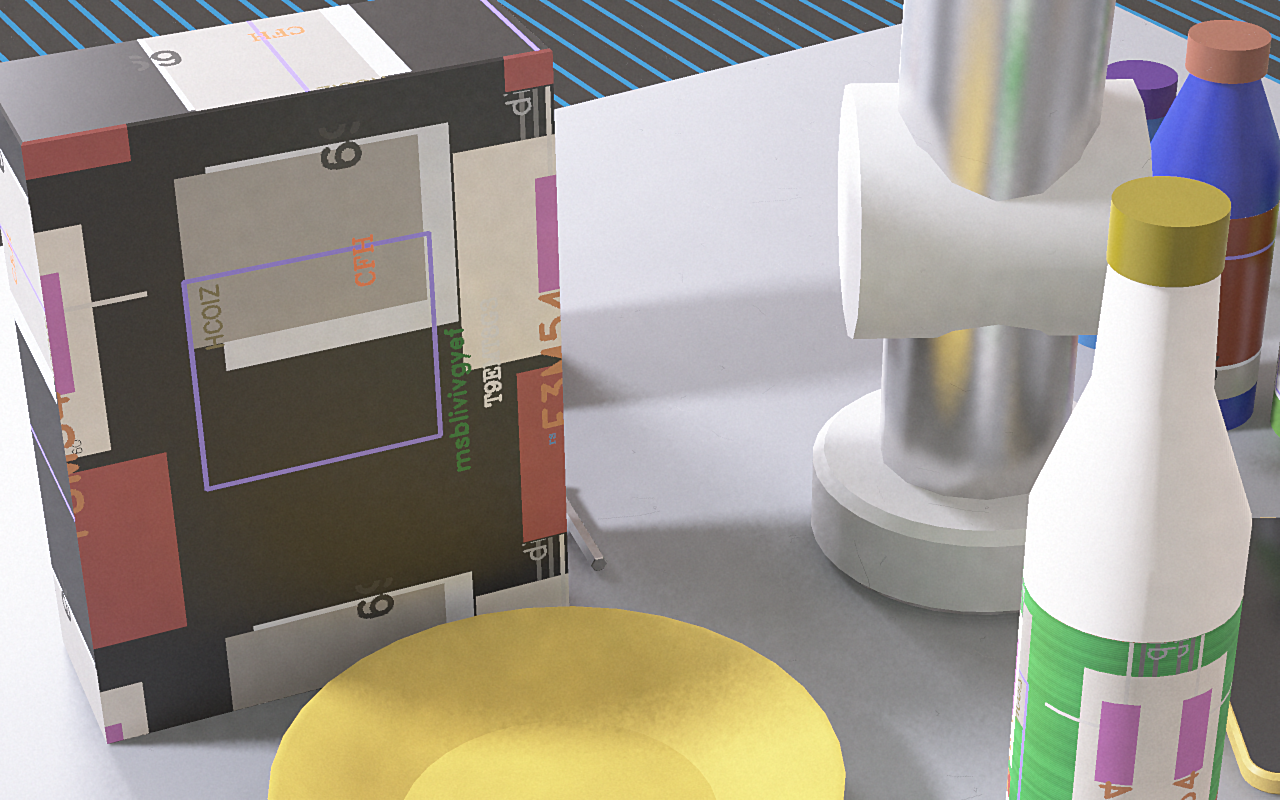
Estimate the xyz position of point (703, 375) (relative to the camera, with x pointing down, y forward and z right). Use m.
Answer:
(-0.010, 1.048, 0.026)

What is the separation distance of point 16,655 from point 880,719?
0.296m

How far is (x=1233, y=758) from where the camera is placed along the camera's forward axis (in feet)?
2.716

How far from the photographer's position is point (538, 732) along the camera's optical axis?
837 millimetres

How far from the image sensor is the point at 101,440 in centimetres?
78.7

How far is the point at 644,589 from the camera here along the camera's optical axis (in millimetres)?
915

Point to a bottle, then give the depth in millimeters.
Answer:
(1137, 531), 674 millimeters

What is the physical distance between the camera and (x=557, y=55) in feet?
11.481

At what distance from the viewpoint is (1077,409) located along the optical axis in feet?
2.255

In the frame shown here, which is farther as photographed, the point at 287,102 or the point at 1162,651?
the point at 287,102

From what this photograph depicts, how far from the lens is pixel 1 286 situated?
1.123 m

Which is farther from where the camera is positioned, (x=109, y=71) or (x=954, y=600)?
(x=954, y=600)

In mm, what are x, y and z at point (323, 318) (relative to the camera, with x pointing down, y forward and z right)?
(-25, 799, -98)

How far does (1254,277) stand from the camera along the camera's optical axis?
3.195 feet

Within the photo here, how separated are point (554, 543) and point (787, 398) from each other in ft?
0.603

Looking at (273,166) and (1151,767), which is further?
(273,166)

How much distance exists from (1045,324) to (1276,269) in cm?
29.7

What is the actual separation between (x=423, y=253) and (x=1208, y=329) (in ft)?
0.847
